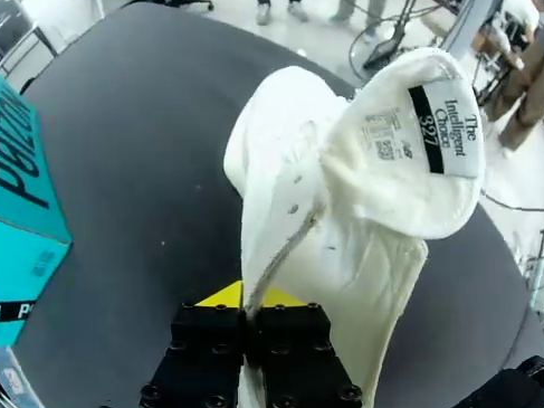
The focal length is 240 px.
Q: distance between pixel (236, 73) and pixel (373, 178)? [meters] 0.258 m
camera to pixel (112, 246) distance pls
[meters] 0.215 m
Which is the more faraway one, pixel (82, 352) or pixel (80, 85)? pixel (80, 85)
